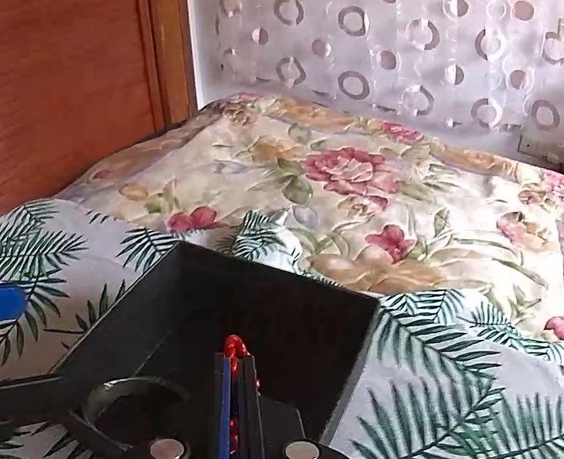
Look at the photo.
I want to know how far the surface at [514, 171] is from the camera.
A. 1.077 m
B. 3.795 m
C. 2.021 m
A
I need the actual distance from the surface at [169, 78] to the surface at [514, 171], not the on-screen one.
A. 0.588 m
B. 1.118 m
B
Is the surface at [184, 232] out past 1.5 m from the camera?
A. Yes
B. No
B
